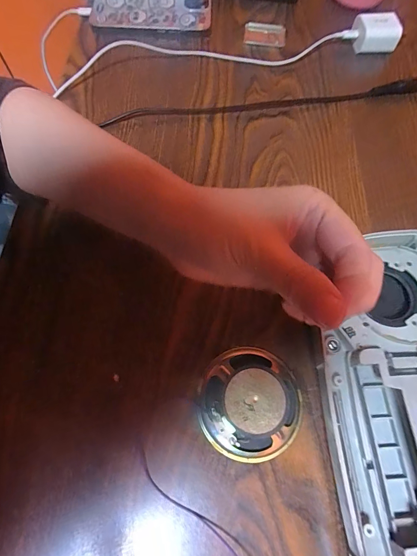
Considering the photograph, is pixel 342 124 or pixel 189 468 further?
pixel 342 124

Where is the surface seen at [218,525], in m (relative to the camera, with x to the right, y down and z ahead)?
(0.006, 0.154, 0.194)

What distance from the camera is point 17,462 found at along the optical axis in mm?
206

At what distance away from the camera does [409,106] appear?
1.084 feet

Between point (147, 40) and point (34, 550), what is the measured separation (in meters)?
0.460

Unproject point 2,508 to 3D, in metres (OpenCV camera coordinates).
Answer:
(-0.130, 0.146, 0.197)

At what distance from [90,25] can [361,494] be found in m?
0.533

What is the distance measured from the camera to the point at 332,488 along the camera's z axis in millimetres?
203

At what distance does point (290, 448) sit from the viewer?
0.693 feet

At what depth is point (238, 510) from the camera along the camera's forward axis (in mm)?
198

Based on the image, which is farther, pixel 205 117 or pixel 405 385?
pixel 205 117

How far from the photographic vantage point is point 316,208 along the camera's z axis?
0.476ft

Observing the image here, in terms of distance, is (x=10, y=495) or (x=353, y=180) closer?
(x=10, y=495)

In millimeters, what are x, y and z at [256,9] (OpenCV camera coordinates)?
(57, -318, 369)

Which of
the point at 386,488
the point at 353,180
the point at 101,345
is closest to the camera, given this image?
the point at 386,488

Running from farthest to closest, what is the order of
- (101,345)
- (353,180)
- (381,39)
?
(381,39), (353,180), (101,345)

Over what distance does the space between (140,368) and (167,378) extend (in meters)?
0.022

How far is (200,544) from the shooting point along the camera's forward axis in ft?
0.623

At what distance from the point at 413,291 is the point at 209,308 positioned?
154 millimetres

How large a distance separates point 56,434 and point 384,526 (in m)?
0.215

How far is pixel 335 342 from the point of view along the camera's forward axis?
21.9cm

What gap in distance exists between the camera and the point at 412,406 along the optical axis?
0.194 metres

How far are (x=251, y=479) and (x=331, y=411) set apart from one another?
7.0 centimetres
